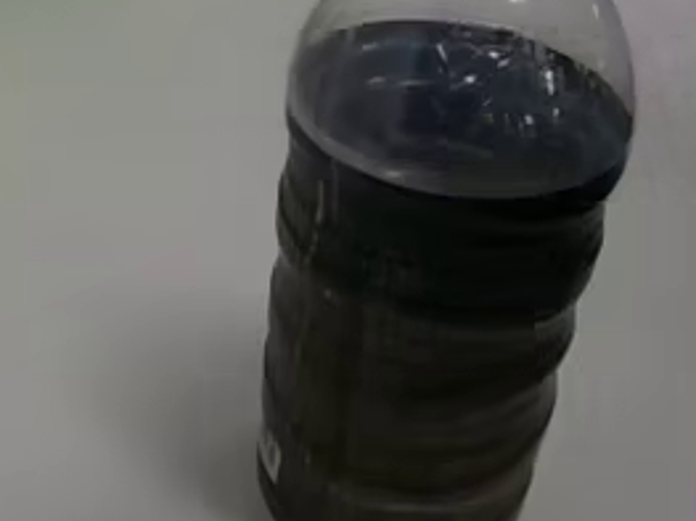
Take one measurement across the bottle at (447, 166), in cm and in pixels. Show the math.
Actual size ≈ 6.3 cm
Endpoints: (288, 153), (617, 181)
Size in the image = √((617 − 288)² + (181 − 153)²) = 330 px
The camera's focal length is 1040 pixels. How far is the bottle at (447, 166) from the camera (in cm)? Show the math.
Distance = focal length × actual size / size in the image = 1040 × 6.3 / 330 = 19.9 cm
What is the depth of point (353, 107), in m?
0.18
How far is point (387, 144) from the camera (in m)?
0.18
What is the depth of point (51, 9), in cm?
48.8
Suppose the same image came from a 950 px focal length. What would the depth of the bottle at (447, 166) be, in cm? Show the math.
Distance = focal length × actual size / size in the image = 950 × 6.3 / 330 = 18.1 cm
